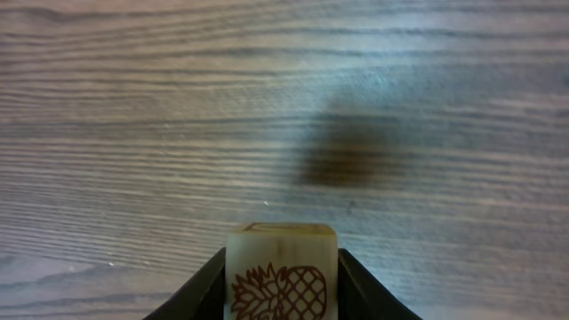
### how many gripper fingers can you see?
there are two gripper fingers in view.

### depth from camera for the surface at [323, 298]
Give it in m. Digits only.
0.080

### Checking: how far is the pale pineapple block located at [284, 286] from my camera right now? Give it in m. Digits only.
0.080

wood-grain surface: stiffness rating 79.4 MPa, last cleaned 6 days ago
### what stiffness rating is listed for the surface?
79.4 MPa

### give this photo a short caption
gripper holding a patterned block over wood grain

### Depth reading at the surface at [277, 20]? Give it in m. Digits only.
0.138

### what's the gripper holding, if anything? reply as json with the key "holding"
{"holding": "pale block with a dark red crisscross pattern"}

